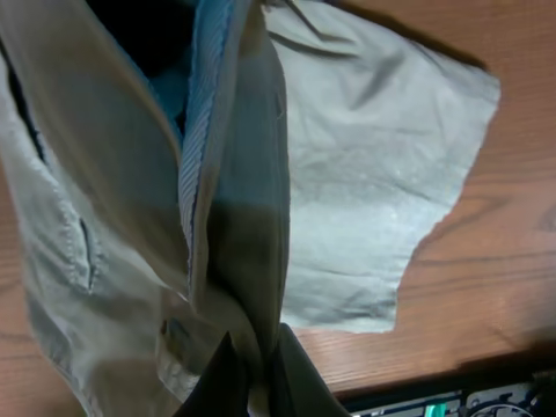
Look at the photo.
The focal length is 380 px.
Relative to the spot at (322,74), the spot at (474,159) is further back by 5 centimetres.
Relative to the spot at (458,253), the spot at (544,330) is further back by 6 centimetres.
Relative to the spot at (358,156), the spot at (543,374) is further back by 10 centimetres.
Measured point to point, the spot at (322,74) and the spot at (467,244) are 22 centimetres apart.
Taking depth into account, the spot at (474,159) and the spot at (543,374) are 26 centimetres apart.
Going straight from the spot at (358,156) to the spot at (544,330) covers 31 centimetres.
